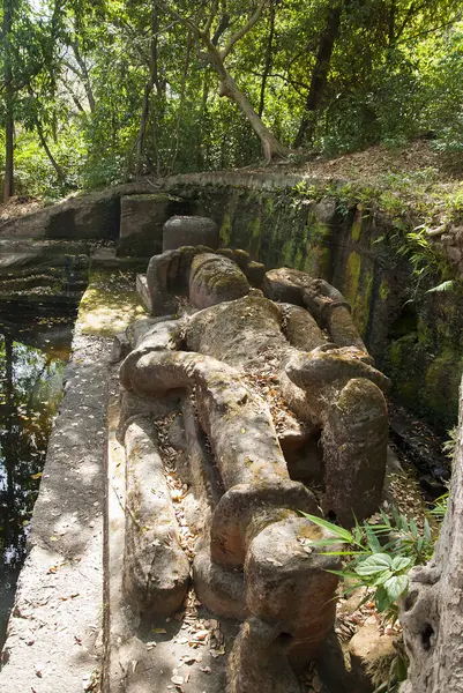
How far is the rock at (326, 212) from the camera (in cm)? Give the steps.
Endpoints: (325, 198), (325, 224)
Real size ≈ 32.9 cm
Size in the image = 224 - 198 = 26 px
Focal length ≈ 560 px
Depth = focal length · real size / size in the image = 560 · 32.9 / 26 = 708.6 cm
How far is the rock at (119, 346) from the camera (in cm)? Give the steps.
Endpoints: (122, 332), (114, 364)
Real size ≈ 38.4 cm
Size in the image = √((122 - 114)² + (364 - 332)²) = 33 px
Depth = focal length · real size / size in the image = 560 · 38.4 / 33 = 651.6 cm
